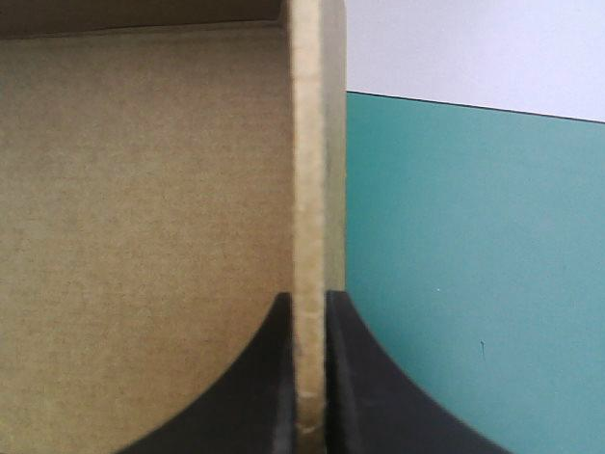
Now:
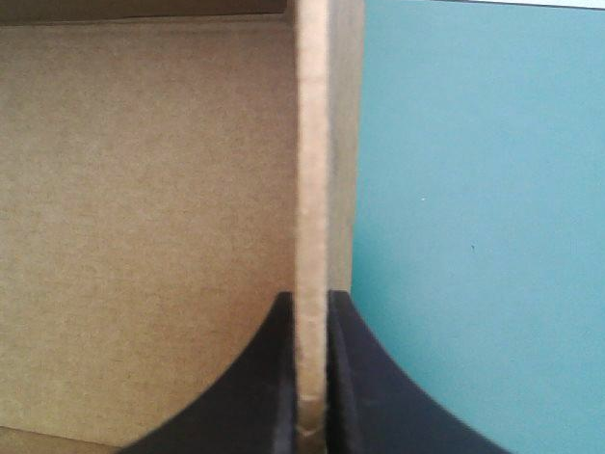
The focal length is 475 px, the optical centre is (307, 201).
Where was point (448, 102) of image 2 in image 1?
[469, 199]
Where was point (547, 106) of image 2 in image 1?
[565, 212]
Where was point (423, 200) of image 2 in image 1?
[436, 288]
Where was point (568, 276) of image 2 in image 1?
[573, 382]
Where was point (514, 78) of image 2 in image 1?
[535, 183]
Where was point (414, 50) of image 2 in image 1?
[442, 149]
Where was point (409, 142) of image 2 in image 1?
[429, 232]
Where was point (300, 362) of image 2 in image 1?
moved
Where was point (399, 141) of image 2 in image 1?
[419, 230]
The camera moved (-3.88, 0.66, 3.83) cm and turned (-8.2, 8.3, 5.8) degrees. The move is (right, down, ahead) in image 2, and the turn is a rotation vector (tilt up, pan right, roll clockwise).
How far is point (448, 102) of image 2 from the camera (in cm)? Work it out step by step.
Match in image 1: (469, 199)
Lens distortion: small
Corrected for the turn = (469, 199) rotated by (8.2, -8.3, -5.8) degrees = (392, 119)
Disparity in x = 392 − 448 = -56 px
Pixels from centre = 392 − 307 = 85 px
Depth = (focal length × move right − pixels from centre × move ahead) / disparity = (475 × (-3.88) − 85 × 3.83) / (-56) = (-1843 − 325.55) / (-56) = -2168.55 / (-56) = 38.7 cm
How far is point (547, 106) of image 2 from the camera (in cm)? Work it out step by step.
Match in image 1: (565, 212)
Lens distortion: small
Corrected for the turn = (565, 212) rotated by (8.2, -8.3, -5.8) degrees = (480, 124)
Disparity in x = 480 − 547 = -67 px
Pixels from centre = 480 − 307 = 173 px
Depth = (focal length × move right − pixels from centre × move ahead) / disparity = (475 × (-3.88) − 173 × 3.83) / (-67) = (-1843 − 662.59) / (-67) = -2505.59 / (-67) = 37.4 cm
